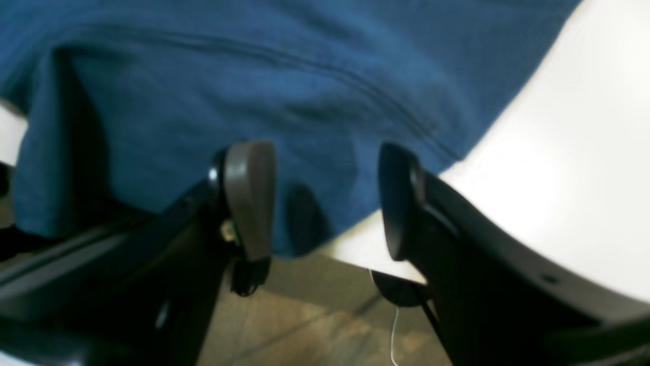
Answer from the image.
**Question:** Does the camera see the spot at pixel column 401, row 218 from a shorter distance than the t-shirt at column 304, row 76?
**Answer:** yes

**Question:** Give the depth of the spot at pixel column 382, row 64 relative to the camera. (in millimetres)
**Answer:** 121 millimetres

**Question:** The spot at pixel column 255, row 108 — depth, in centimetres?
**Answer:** 12.9 centimetres

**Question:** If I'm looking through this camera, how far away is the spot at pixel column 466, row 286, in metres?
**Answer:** 0.068 metres

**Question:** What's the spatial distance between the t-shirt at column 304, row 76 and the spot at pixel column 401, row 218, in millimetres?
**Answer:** 76 millimetres

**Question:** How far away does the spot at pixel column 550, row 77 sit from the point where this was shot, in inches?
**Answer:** 5.0 inches

